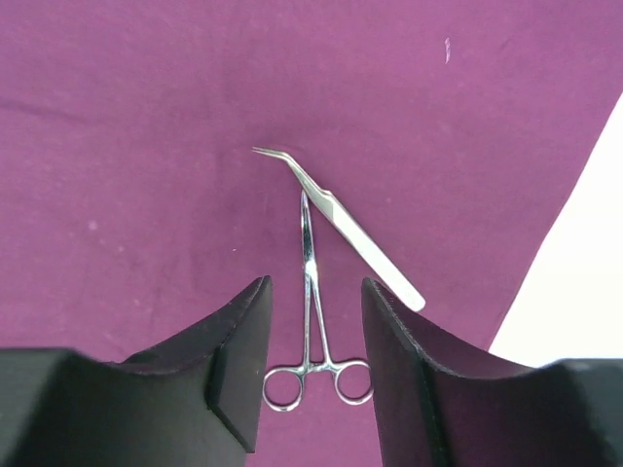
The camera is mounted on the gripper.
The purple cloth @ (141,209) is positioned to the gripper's left.
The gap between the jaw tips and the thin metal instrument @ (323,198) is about 5.0 cm.
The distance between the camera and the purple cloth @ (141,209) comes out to 17.9 cm.
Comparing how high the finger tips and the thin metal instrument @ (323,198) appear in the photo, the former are lower.
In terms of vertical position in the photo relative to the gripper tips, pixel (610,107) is further up.
